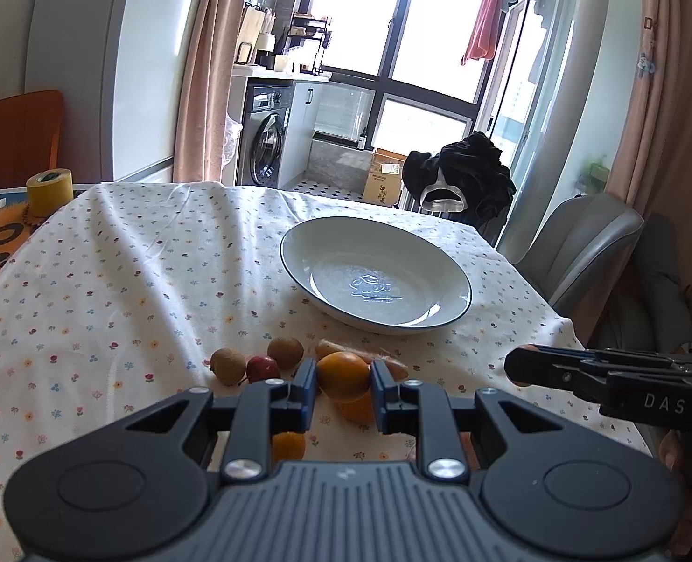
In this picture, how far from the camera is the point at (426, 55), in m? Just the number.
2.322
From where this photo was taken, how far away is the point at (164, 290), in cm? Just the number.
29.3
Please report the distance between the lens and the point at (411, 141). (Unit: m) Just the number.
2.794
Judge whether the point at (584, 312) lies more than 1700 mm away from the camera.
no
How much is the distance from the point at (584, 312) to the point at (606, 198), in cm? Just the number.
45.2
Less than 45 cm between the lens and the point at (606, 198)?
no
